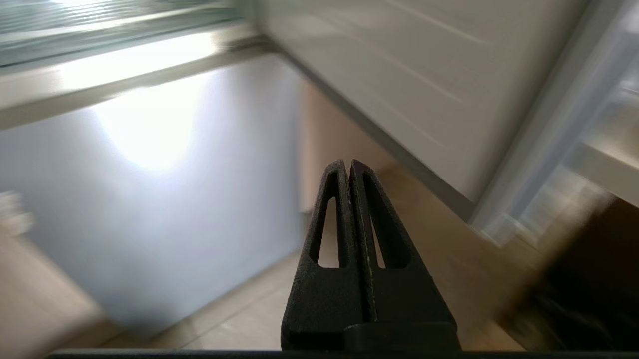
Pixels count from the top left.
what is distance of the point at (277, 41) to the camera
About 64.6 centimeters.
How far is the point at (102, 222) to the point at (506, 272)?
It's about 122.5 centimeters.
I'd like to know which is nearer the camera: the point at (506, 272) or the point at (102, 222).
The point at (102, 222) is nearer.
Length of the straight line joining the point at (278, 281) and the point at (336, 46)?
Estimated: 84.8 centimeters.
